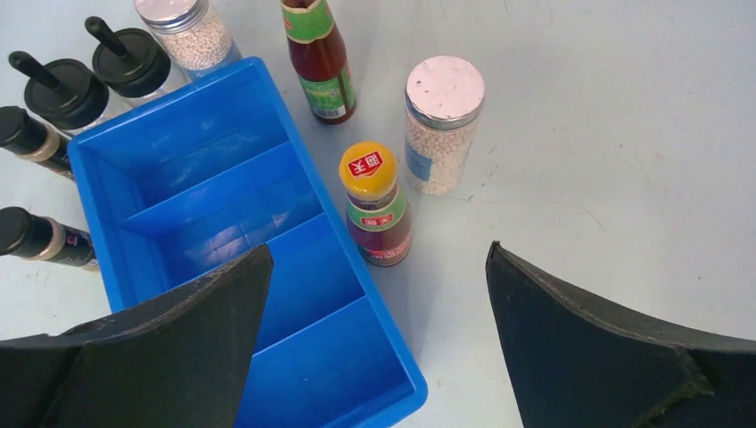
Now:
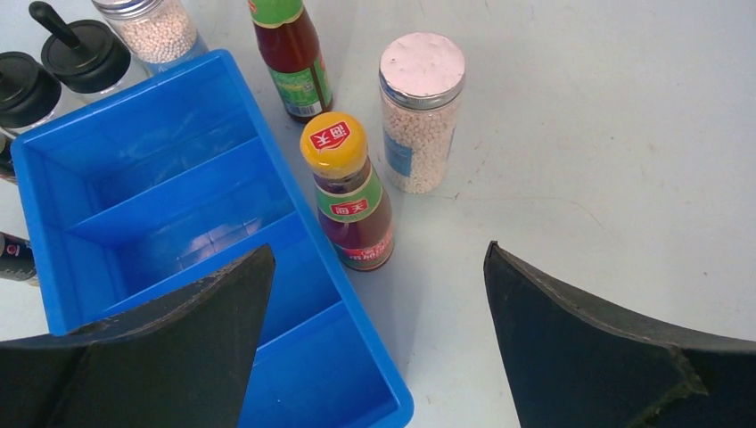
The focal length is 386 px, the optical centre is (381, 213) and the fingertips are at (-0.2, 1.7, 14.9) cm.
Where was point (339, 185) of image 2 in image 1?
[370, 204]
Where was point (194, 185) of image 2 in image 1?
[230, 184]
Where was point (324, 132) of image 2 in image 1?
[360, 160]
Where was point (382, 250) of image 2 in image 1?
[401, 250]
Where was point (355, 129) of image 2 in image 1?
[387, 158]
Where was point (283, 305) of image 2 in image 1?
[311, 297]
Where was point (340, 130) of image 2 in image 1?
[374, 159]
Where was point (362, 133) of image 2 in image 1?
[393, 161]
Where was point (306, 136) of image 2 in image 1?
[344, 164]
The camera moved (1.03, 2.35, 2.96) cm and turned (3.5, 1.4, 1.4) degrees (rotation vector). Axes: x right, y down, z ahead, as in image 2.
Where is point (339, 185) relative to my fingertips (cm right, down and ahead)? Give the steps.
Same point in image 1: (370, 204)
Lens distortion: small
Corrected for the turn = (370, 204) rotated by (-3.5, -1.4, -1.4) degrees = (361, 228)
Disparity in y = 228 − 185 = 43 px
Pixels from centre = 228 − 213 = 15 px
Depth = (focal length × move down − pixels from centre × move ahead) ÷ disparity = (386 × 2.35 − 15 × 2.96) ÷ 43 = (907.1 − 44.4) ÷ 43 = 862.7 ÷ 43 = 20.1 cm
Right of the camera = (x − centre x) × depth ÷ focal length = (339 − 381) × 20.1 ÷ 386 = -2.2 cm
Down from the camera = (y − centre y) × depth ÷ focal length = (185 − 213) × 20.1 ÷ 386 = -1.5 cm
Offset = (right, down, depth) − fingertips = (-2.2, -1.5, 20.1) − (-0.2, 1.7, 14.9) = (-2.0, -3.2, 5.2) cm
Would the fingertips close on that exact spot? no
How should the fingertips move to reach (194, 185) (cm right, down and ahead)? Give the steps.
Same point in image 1: (230, 184)
Lens distortion: small
Corrected for the turn = (230, 184) rotated by (-3.5, -1.4, -1.4) degrees = (219, 211)
Disparity in y = 211 − 185 = 26 px
Pixels from centre = 211 − 213 = -2 px
Depth = (focal length × move down − pixels from centre × move ahead) ÷ disparity = (386 × 2.35 − (-2) × 2.96) ÷ 26 = (907.1 − (-5.92)) ÷ 26 = 913.02 ÷ 26 = 35.1 cm
Right of the camera = (x − centre x) × depth ÷ focal length = (194 − 381) × 35.1 ÷ 386 = -17.0 cm
Down from the camera = (y − centre y) × depth ÷ focal length = (185 − 213) × 35.1 ÷ 386 = -2.5 cm
Offset = (right, down, depth) − fingertips = (-17.0, -2.5, 35.1) − (-0.2, 1.7, 14.9) = (-16.8, -4.2, 20.2) cm
Would the fingertips close on that exact spot? no
